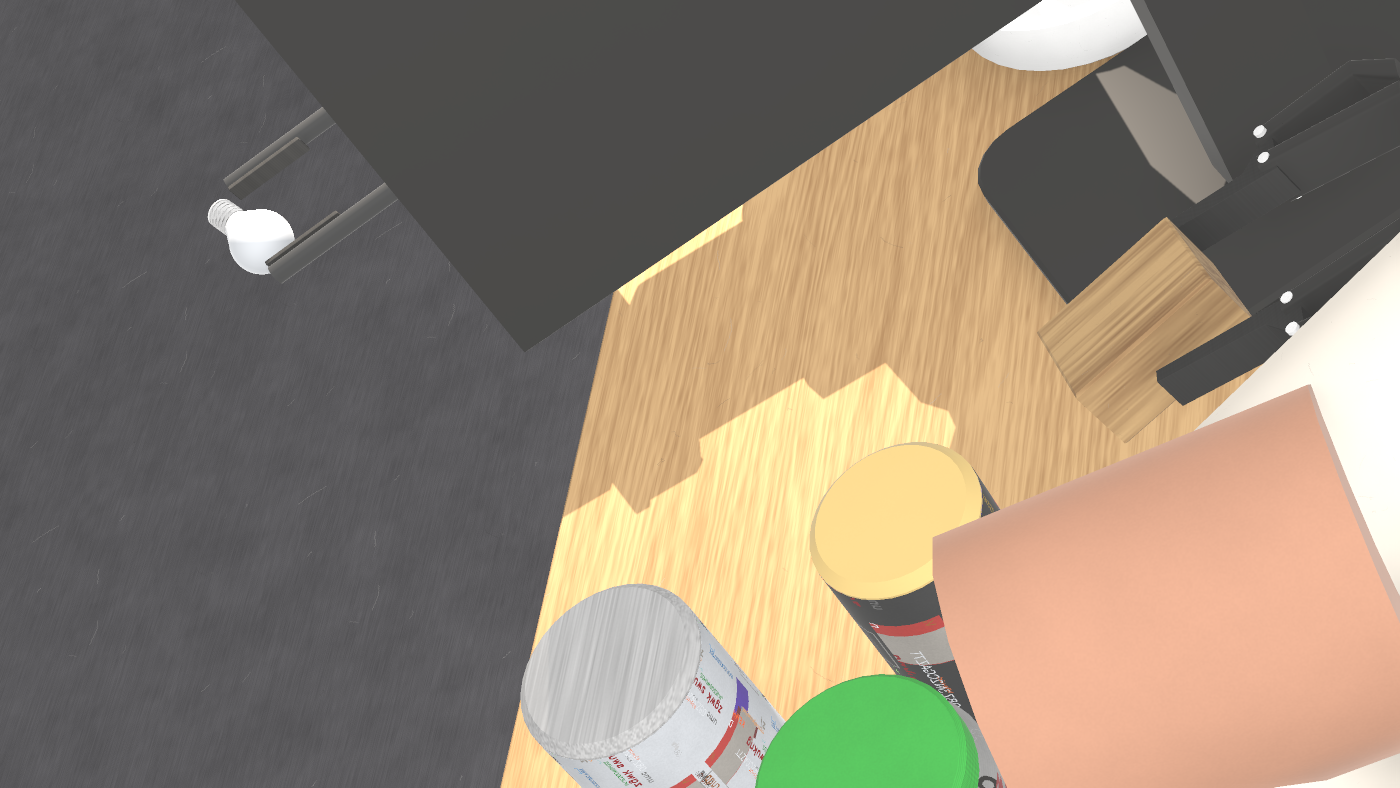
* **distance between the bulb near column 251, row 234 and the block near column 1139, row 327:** 454 mm
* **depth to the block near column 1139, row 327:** 987 mm
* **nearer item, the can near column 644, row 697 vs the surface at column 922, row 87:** The can near column 644, row 697
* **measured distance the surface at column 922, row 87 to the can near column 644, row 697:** 401 mm
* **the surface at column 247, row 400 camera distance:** 2820 mm
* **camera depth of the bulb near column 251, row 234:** 1271 mm
